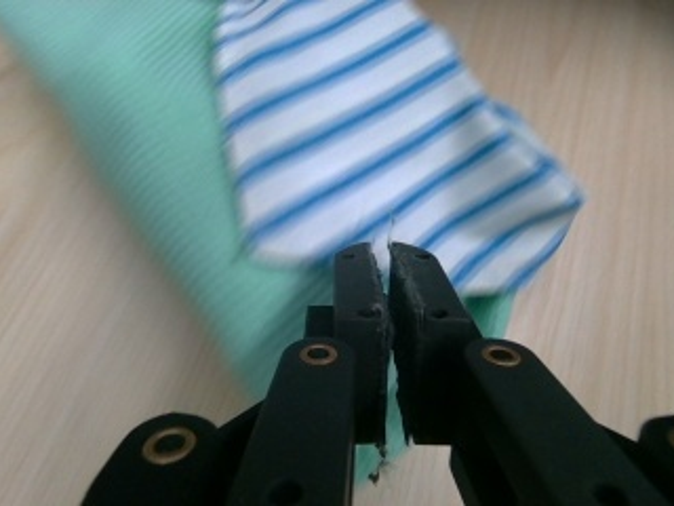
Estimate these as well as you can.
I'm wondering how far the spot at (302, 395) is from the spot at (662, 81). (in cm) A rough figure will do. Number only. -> 24
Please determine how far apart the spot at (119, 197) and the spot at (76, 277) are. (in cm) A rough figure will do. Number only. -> 3
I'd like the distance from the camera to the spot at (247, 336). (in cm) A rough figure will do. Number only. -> 10
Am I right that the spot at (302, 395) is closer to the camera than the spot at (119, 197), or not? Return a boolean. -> True
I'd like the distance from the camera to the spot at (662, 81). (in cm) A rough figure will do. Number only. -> 21
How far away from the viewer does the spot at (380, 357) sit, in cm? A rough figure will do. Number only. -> 8
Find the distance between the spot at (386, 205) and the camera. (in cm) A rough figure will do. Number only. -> 13
